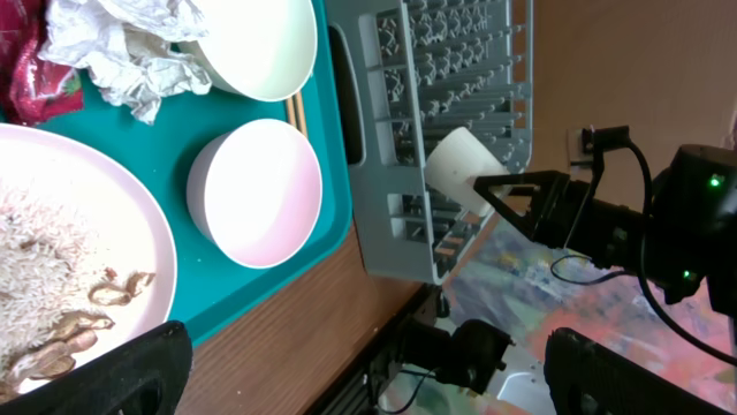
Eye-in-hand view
Q1. If the image gets a direction arrow showing which way the white tissue must move to reach the gripper, does it point right or left?
A1. right

Q2. Which half of the photo would you search to find the white tissue, right or left?
A2. left

